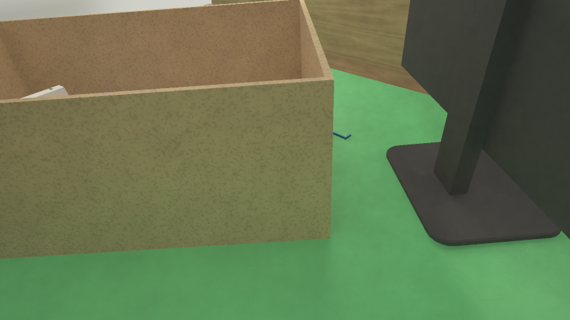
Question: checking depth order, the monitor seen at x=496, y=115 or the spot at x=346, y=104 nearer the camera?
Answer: monitor seen at x=496, y=115

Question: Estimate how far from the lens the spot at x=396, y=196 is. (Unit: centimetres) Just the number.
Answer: 50

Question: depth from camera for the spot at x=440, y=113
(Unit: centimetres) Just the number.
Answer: 70

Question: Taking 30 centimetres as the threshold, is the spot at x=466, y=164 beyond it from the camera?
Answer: Yep

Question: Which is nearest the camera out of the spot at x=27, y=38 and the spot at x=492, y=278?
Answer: spot at x=492, y=278

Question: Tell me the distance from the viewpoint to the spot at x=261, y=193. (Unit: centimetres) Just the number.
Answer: 40

